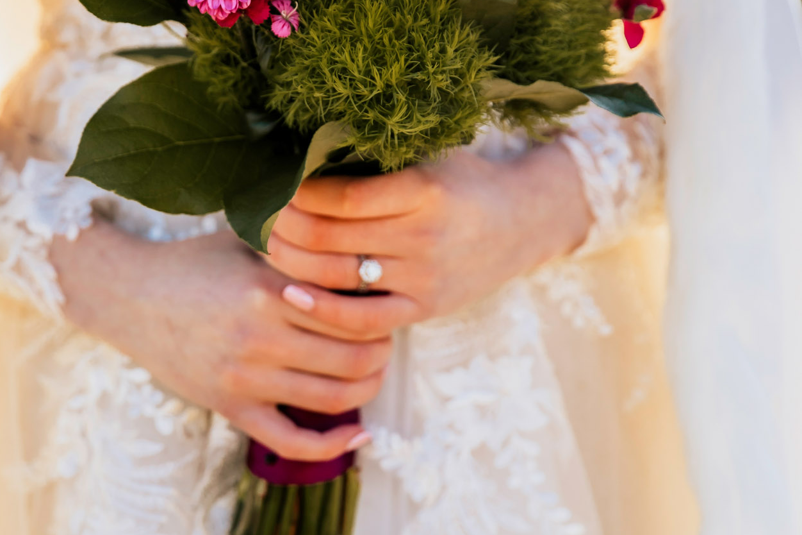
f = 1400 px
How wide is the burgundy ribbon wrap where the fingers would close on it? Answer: Probably around 4.5 cm.
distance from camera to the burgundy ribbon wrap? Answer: That's 73.8 cm.
